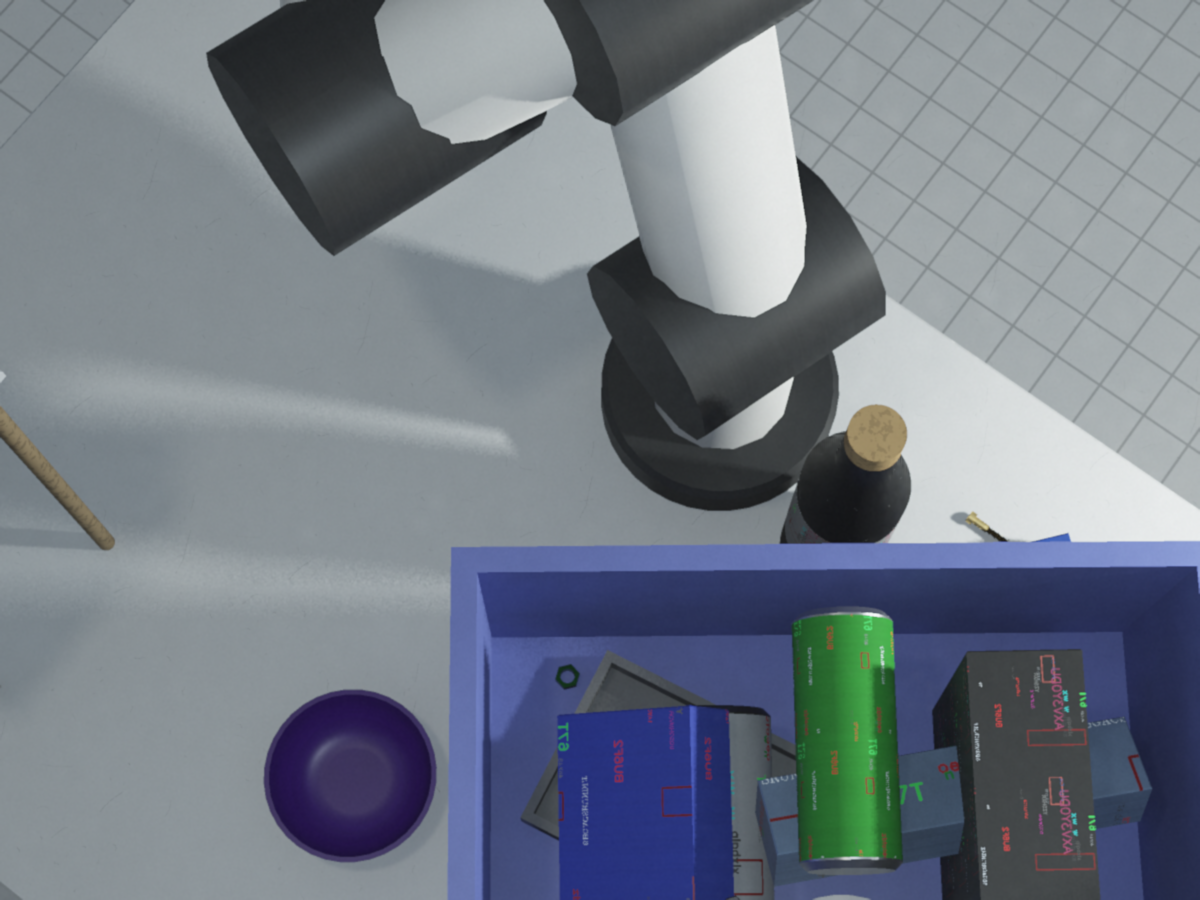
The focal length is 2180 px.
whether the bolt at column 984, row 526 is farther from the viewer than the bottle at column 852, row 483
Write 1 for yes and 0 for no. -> 1
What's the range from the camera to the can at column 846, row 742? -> That's 1.11 meters.
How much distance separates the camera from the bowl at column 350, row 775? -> I'd say 1.26 meters.
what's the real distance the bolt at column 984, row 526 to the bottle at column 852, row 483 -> ~0.21 meters
